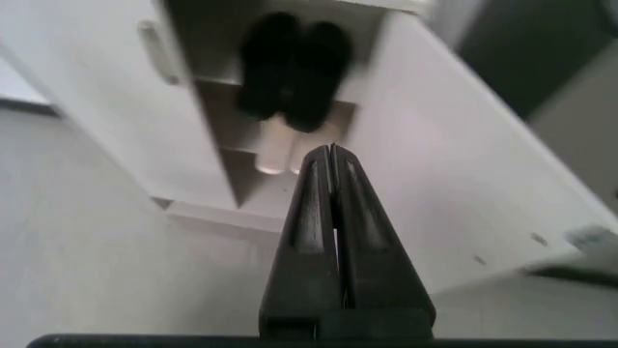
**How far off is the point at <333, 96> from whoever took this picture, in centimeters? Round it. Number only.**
52

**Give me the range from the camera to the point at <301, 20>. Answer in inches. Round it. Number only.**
21

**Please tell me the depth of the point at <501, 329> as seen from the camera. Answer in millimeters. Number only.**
933

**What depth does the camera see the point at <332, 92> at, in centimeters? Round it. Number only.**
52

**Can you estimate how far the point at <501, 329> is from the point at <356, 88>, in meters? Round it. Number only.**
0.88

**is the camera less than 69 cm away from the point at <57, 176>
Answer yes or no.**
No

